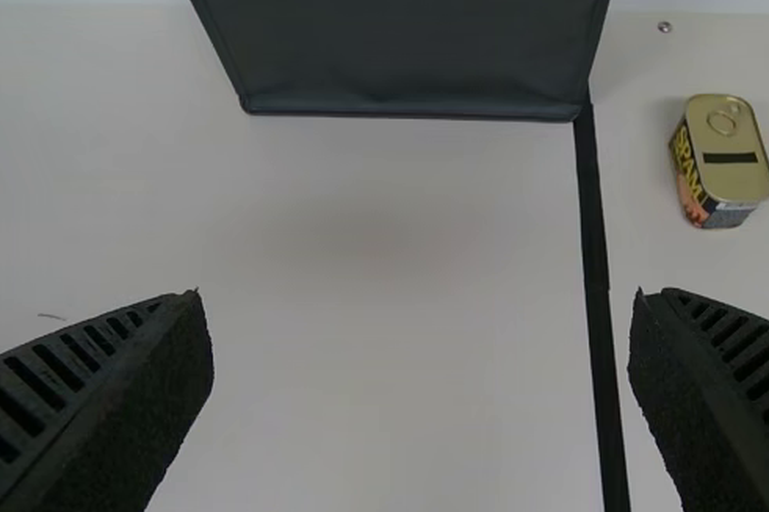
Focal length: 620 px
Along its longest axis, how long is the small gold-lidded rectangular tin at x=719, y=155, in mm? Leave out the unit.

107

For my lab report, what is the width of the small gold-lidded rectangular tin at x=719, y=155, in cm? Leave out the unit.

6.6

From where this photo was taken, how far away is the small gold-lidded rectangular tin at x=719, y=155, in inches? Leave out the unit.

18.3

